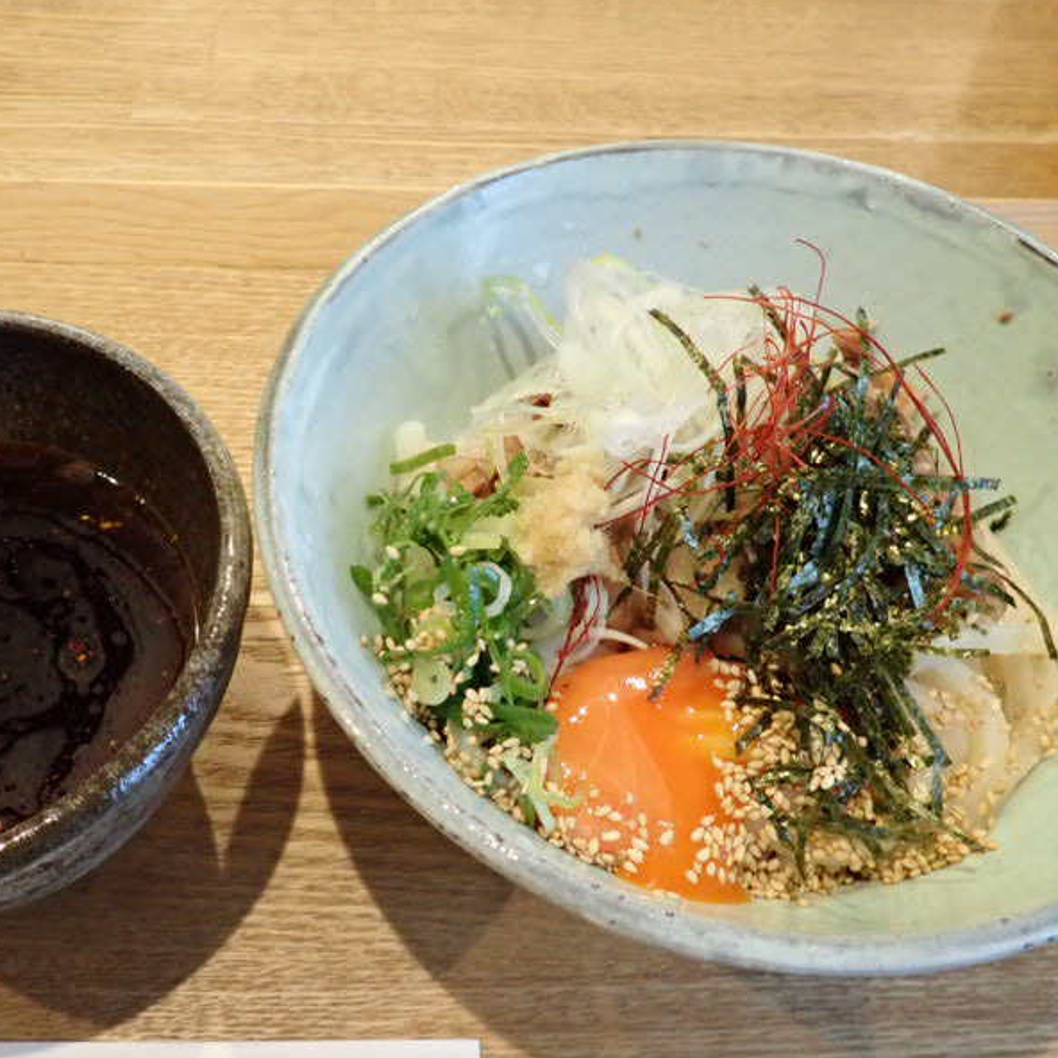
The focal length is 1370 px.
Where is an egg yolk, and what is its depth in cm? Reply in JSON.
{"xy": [647, 771], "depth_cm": 26.0}
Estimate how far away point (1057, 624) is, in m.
0.277
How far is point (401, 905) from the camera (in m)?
0.267
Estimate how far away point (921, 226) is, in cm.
28.6
